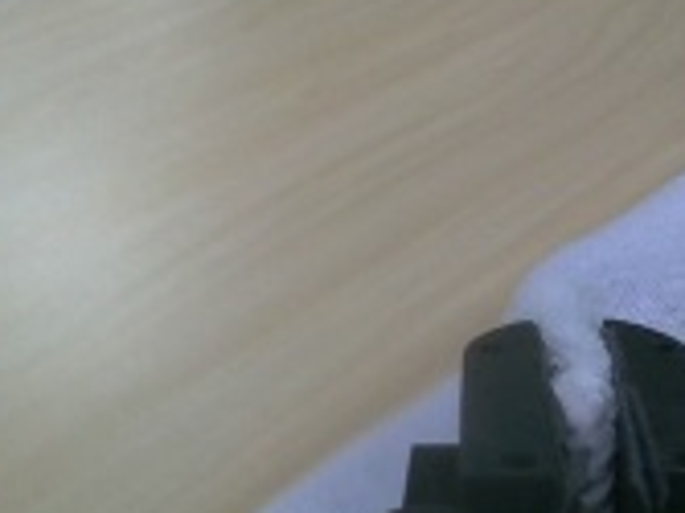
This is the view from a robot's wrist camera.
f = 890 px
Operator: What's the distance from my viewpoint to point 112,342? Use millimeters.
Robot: Roughly 299 millimeters.
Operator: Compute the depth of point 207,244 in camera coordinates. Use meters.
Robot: Around 0.335 meters.
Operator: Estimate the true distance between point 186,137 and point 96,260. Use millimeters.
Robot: That's roughly 79 millimeters.
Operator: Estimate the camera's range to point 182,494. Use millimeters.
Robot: Around 253 millimeters.
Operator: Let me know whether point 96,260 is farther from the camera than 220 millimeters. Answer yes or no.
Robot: yes
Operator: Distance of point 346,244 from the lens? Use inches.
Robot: Roughly 13.1 inches.
